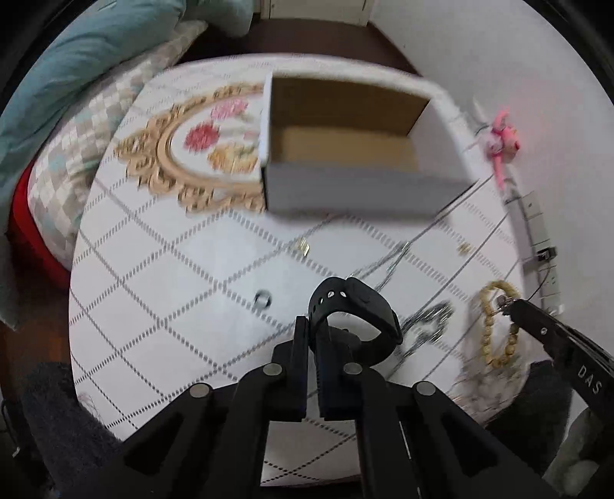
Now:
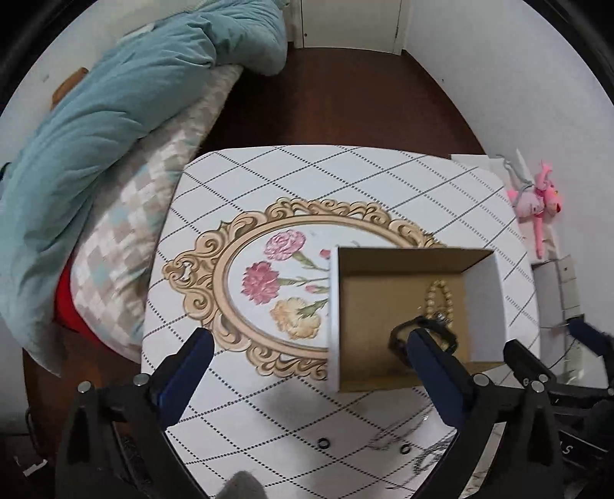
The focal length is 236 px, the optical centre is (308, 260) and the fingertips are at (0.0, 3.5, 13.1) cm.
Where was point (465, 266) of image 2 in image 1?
[410, 125]
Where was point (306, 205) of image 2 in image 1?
[252, 86]
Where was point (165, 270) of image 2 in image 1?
[115, 149]
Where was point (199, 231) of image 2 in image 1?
[153, 114]
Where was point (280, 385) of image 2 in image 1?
[210, 224]
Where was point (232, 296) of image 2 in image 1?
[173, 150]
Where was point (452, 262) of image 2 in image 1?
[396, 121]
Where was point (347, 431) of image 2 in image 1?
[290, 282]
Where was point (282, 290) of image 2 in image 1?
[221, 139]
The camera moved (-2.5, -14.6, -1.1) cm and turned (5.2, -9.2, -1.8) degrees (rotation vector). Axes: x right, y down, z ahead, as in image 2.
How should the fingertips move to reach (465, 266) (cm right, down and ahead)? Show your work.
Same point in image 1: (410, 125)
Lens distortion: too large to triangulate
Depth ~ 23.2 cm
Right of the camera ~ 18.3 cm
Down from the camera ~ 0.7 cm
From the fingertips = (right, down, depth) - fingertips = (18.3, 0.7, 23.2) - (0.0, 3.5, 13.1) = (18.3, -2.8, 10.1) cm
If I closed now, would that point be between the fingertips? no
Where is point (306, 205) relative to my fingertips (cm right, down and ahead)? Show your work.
Same point in image 1: (252, 86)
Lens distortion: too large to triangulate
Depth ~ 29.1 cm
Right of the camera = (x - centre x) * depth / focal length = (306 - 308) * 29.1 / 236 = -0.2 cm
Down from the camera = (y - centre y) * depth / focal length = (205 - 260) * 29.1 / 236 = -6.8 cm
From the fingertips = (right, down, depth) - fingertips = (-0.2, -6.8, 29.1) - (0.0, 3.5, 13.1) = (-0.2, -10.3, 16.0) cm
If I closed now, would that point be between the fingertips? no
